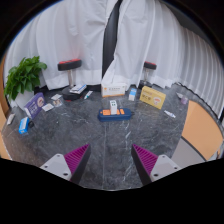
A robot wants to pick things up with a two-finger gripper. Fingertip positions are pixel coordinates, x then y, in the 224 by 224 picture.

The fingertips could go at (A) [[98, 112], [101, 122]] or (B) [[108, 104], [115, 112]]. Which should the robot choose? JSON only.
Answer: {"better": "B", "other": "off_balance"}

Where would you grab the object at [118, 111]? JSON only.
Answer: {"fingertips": [[106, 107], [118, 106]]}

